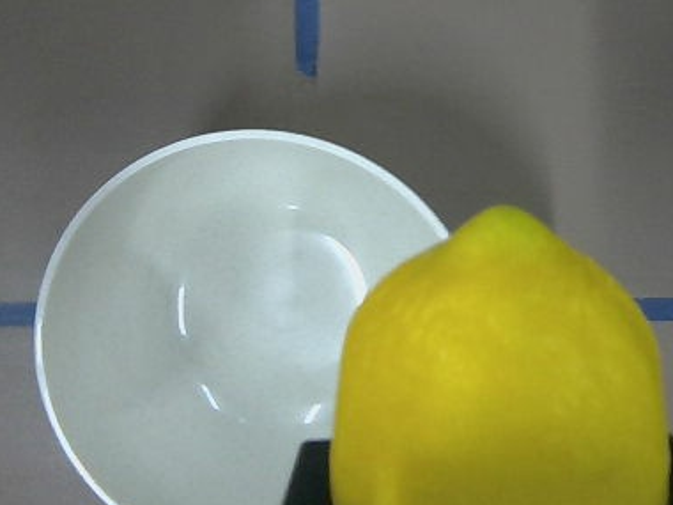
In this image, the depth of point x=629, y=71 is roughly 31.2 centimetres.
Going straight from point x=629, y=71 to point x=565, y=15 covers 3.4 centimetres.
From the viewpoint of this photo, point x=650, y=170 is 31.9 centimetres away.
Point x=650, y=190 sits 32.1 centimetres from the camera.
Looking through the camera, point x=162, y=305 is about 33.8 centimetres away.
From where the picture was taken, point x=91, y=112 is about 34.1 centimetres away.
